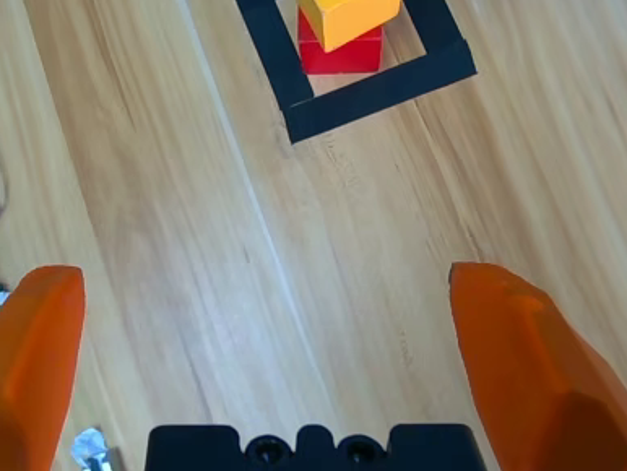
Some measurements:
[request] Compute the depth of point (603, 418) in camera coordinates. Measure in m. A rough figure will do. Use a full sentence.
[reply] Point (603, 418) is at a depth of 0.10 m.
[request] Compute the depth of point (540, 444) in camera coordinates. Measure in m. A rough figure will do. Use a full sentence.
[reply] Point (540, 444) is at a depth of 0.11 m.
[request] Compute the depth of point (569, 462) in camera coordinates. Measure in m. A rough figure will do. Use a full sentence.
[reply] Point (569, 462) is at a depth of 0.11 m.
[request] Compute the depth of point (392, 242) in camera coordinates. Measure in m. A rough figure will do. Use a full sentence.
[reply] Point (392, 242) is at a depth of 0.33 m.
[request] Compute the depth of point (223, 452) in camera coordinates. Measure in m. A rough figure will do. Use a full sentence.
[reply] Point (223, 452) is at a depth of 0.08 m.
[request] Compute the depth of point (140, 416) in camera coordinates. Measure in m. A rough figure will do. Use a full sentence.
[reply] Point (140, 416) is at a depth of 0.33 m.
